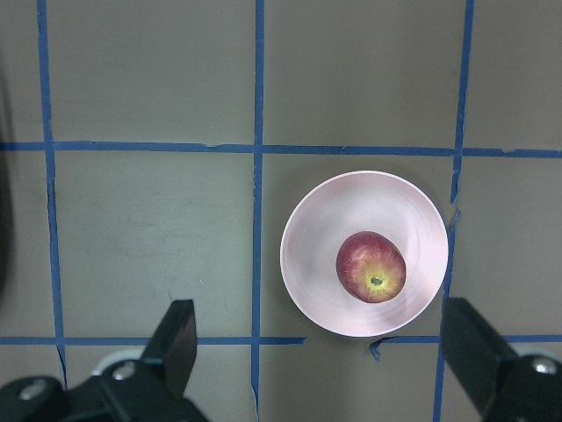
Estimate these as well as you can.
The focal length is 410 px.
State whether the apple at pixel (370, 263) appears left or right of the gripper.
Right.

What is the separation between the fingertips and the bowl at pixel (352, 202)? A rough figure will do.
~34 cm.

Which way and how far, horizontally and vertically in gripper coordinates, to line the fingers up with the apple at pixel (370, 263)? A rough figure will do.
7 cm to the right, then 7 cm down.

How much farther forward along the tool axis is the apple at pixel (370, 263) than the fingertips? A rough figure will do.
~26 cm.

